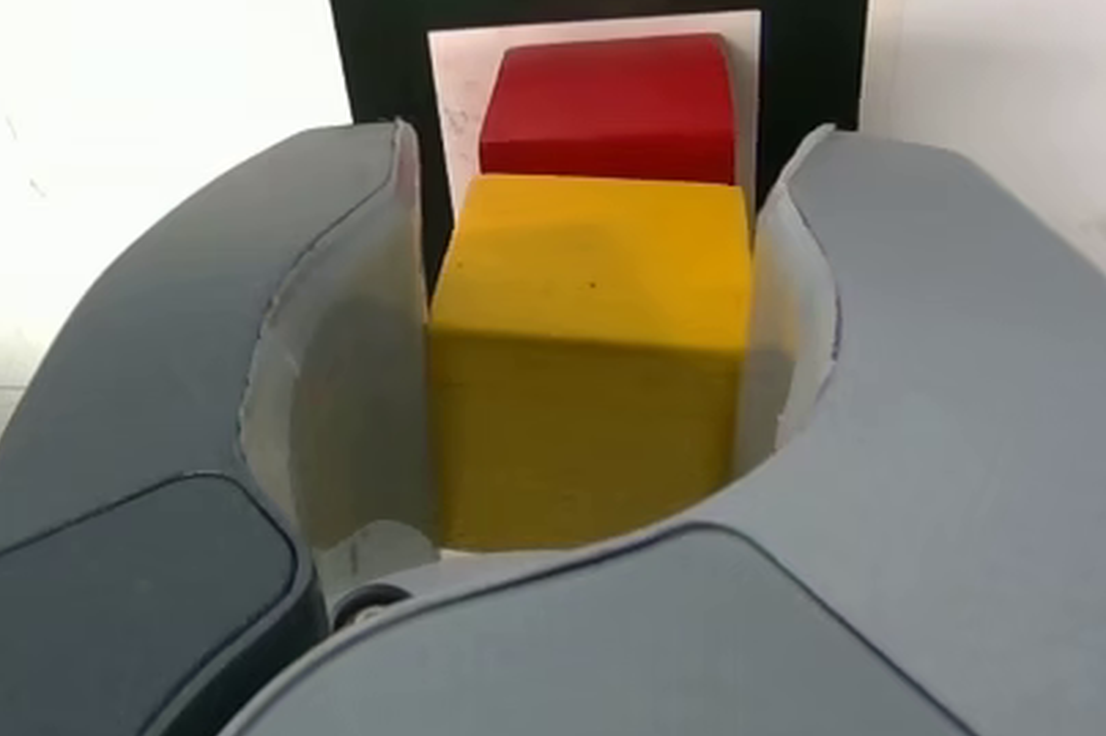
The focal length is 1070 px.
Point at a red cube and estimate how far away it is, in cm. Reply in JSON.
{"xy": [620, 108], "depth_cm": 17.7}
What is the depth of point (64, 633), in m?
0.066
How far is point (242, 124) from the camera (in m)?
0.224
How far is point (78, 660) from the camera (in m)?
0.065
